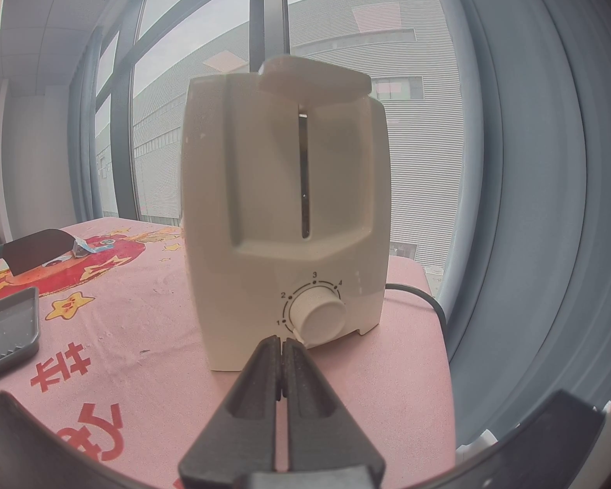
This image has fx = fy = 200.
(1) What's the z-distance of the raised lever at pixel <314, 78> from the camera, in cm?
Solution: 6.1 cm
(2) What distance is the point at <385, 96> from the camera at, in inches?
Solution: 18.9 in
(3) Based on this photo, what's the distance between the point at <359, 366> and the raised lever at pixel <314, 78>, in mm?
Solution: 149 mm
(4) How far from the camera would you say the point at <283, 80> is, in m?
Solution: 0.062 m
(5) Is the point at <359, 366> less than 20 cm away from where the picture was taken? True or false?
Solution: true
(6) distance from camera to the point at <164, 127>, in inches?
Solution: 36.3 in
